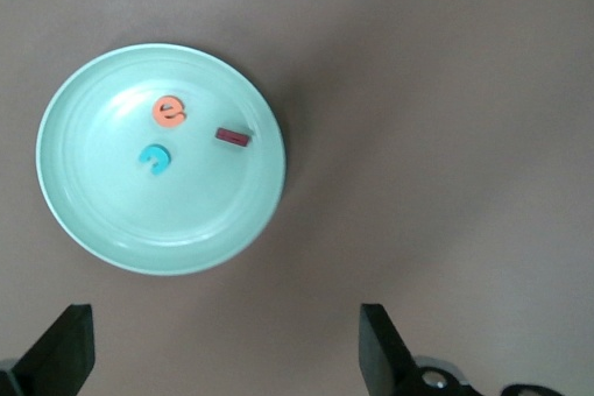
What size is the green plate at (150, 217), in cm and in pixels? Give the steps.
True size ≈ 19.8 cm
Opposite edges: (36, 159), (284, 159)
Apparent size = 284 - 36 = 248 px
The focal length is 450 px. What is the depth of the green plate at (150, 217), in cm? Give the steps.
Distance from the camera = focal length * true size / apparent size = 450 * 19.8 / 248 = 35.9 cm
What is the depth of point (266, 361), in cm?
45.2
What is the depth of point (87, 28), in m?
0.355
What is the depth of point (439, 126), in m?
0.400
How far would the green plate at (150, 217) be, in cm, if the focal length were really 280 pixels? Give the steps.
Distance from the camera = focal length * true size / apparent size = 280 * 19.8 / 248 = 22.4 cm
